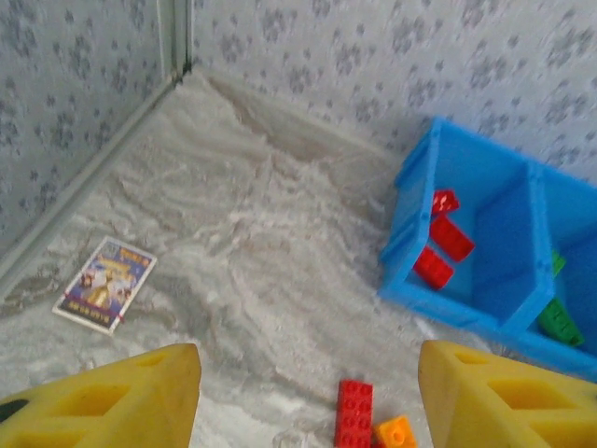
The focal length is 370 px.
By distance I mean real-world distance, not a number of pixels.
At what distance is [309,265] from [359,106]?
27.8 centimetres

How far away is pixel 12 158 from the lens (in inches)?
14.55

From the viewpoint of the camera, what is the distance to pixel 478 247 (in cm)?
51.8

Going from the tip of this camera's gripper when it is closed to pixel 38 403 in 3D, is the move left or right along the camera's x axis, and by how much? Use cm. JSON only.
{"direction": "left", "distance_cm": 4.7}

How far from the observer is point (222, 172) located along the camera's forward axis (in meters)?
0.490

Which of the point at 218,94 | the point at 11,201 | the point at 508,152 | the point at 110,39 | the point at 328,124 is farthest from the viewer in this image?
the point at 328,124

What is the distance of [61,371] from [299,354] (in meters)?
0.230

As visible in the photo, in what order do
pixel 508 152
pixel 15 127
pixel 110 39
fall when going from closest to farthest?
pixel 15 127 → pixel 110 39 → pixel 508 152

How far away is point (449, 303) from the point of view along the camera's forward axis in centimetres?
41.5

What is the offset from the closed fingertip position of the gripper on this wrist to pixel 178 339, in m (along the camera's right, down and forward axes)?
(-0.129, 0.083, 0.283)

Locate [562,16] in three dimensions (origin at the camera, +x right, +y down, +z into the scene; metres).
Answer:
(0.288, -0.232, 0.403)

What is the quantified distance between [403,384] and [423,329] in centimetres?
7.5

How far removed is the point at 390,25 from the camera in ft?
1.530

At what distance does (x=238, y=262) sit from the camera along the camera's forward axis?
0.434 meters

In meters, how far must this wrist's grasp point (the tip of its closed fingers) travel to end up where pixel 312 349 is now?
0.330

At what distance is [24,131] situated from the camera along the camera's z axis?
0.370 m

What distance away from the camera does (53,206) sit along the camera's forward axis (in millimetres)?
427

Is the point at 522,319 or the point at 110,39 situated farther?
the point at 110,39

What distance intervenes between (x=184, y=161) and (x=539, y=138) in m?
0.503

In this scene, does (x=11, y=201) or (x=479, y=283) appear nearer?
(x=11, y=201)

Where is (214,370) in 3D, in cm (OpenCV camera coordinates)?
(-9.0, 14.8, 37.0)

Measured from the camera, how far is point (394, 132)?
0.594 metres

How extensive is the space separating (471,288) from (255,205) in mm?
312

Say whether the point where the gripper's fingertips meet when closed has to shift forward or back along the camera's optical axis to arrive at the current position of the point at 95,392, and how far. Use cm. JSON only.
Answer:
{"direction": "back", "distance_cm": 2.2}

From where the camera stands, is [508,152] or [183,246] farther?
[508,152]

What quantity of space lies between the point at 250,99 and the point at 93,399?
0.551 meters

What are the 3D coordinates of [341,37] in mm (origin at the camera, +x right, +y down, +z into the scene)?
(53, -256, 499)
